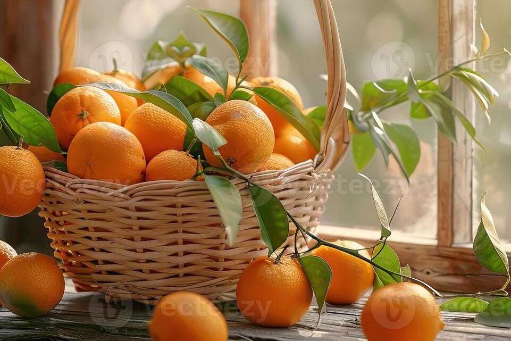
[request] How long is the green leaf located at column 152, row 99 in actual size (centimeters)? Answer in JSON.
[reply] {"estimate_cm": 9.8}
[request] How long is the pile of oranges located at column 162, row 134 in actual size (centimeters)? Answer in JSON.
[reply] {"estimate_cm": 23.8}
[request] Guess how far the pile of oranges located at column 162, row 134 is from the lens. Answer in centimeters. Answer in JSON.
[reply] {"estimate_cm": 87.7}
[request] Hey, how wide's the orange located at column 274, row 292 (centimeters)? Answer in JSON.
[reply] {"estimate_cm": 6.8}
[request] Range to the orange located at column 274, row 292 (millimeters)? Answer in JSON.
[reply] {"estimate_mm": 831}
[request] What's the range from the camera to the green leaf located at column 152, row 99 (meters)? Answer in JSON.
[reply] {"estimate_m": 0.836}
